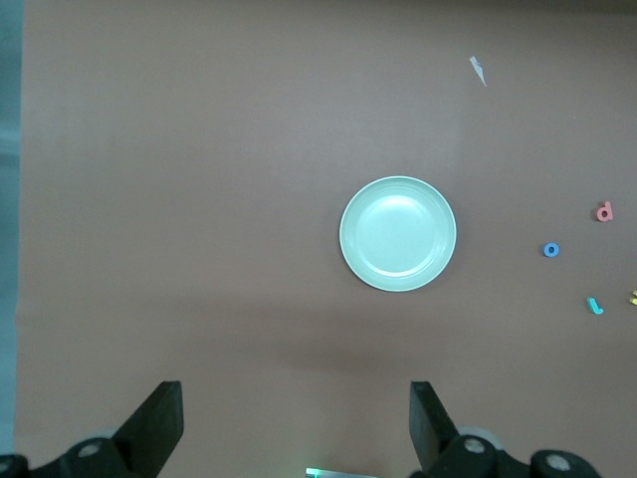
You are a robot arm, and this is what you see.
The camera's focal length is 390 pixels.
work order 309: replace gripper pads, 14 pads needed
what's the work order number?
work order 309

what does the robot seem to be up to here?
it looks like it's getting ready to pick up or sort small letters around a dish, though nothing is gripped yet.

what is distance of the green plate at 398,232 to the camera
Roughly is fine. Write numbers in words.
Sixty-seven centimetres.

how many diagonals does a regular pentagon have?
five diagonals

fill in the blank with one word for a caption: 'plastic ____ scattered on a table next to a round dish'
letters

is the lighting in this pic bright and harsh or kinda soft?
it's fairly soft and a bit dim, with a gentle shine on the dish.

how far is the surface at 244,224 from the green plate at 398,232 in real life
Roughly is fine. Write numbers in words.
Twenty-seven centimetres.

